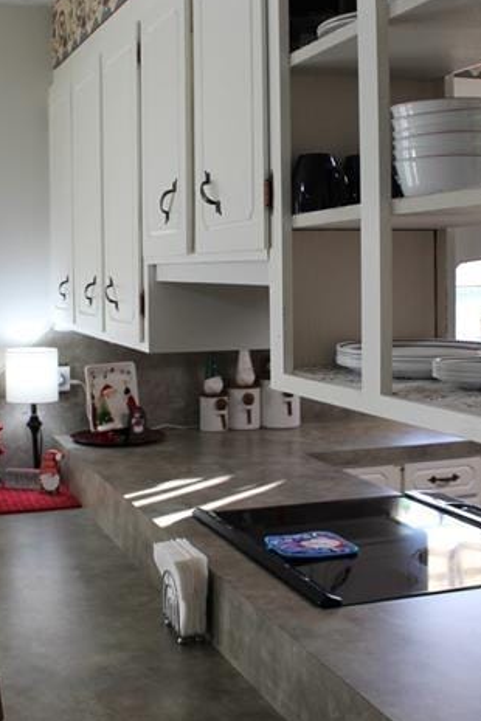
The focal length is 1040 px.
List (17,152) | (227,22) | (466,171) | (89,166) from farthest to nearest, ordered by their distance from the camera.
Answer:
1. (17,152)
2. (89,166)
3. (227,22)
4. (466,171)

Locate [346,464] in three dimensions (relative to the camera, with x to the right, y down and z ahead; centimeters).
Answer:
(33, 32, 329)

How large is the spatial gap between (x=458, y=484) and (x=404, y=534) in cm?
105

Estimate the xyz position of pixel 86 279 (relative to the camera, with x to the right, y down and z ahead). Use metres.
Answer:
(-0.51, -0.27, 3.45)

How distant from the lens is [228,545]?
2.36 meters

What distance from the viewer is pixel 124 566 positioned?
2.65 meters

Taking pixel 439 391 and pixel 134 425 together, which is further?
pixel 134 425

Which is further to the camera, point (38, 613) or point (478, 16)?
point (38, 613)

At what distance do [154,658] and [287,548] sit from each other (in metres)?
0.37

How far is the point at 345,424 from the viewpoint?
383 centimetres

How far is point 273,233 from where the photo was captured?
1.96 m

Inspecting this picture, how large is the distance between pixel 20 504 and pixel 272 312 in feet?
5.37

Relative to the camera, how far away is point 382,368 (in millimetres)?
1610

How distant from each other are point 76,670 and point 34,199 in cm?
236

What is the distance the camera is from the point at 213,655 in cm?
212

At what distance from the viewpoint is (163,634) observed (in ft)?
7.23

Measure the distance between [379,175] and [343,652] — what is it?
2.51 ft

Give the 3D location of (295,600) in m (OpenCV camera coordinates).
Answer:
(0.10, 0.45, 1.99)

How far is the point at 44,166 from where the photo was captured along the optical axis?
13.1 feet

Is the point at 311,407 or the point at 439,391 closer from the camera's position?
the point at 439,391

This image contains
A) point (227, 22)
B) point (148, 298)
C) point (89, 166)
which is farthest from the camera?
point (89, 166)

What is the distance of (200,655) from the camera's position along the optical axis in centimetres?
212

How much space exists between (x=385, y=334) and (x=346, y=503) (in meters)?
1.11
